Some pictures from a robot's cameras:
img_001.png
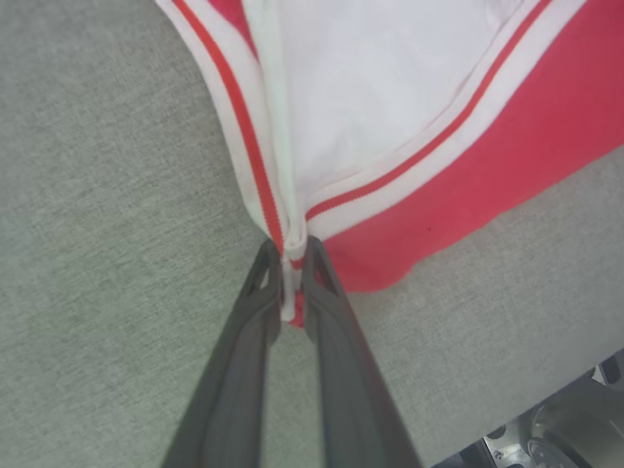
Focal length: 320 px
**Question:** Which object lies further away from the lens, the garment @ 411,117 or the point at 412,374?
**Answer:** The point at 412,374

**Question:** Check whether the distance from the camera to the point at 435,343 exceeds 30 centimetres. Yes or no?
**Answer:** No

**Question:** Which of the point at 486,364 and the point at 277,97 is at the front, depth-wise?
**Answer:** The point at 277,97

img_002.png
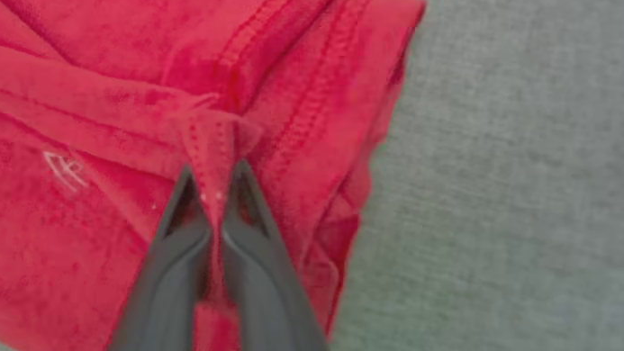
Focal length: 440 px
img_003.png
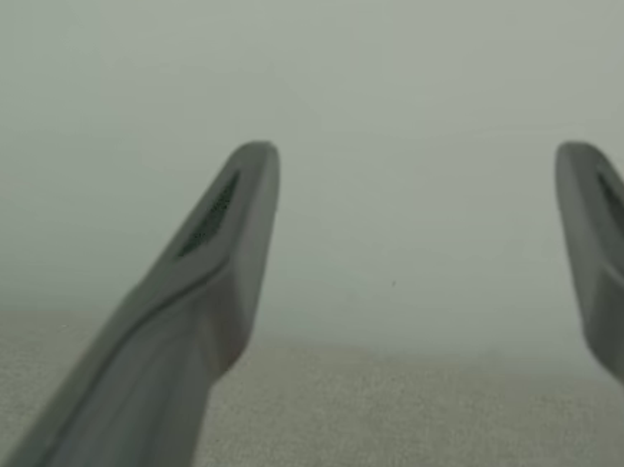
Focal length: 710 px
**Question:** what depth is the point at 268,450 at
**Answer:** 39.0 centimetres

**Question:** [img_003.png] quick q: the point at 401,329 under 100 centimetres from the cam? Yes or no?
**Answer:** Yes

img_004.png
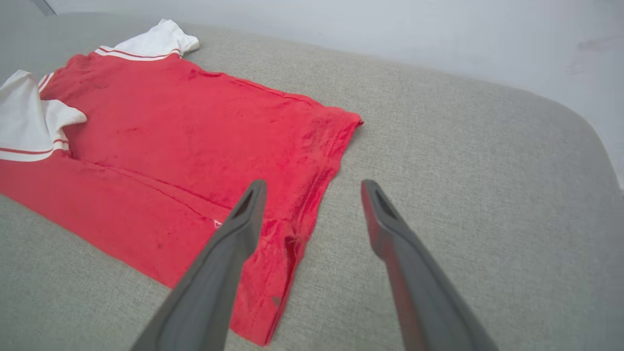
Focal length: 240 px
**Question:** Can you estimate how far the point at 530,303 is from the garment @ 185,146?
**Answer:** 36.1 centimetres

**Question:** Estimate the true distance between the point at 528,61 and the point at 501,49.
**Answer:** 5.6 centimetres

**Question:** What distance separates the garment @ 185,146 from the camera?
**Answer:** 26.4 centimetres

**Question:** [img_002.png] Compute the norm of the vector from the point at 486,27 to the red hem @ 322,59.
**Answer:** 4.6 centimetres

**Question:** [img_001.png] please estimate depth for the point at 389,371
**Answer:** 14.7 centimetres

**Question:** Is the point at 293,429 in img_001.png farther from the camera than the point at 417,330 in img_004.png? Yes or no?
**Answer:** Yes

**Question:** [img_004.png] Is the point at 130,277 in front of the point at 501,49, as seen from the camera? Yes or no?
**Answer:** Yes

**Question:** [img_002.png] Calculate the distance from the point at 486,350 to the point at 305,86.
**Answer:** 8.0 centimetres

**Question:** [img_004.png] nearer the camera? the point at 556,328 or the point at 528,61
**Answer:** The point at 556,328

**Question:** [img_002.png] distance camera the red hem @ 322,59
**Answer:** 12.3 centimetres

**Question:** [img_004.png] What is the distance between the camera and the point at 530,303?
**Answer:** 19.0 centimetres

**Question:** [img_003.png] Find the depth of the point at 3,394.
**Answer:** 44.5 centimetres

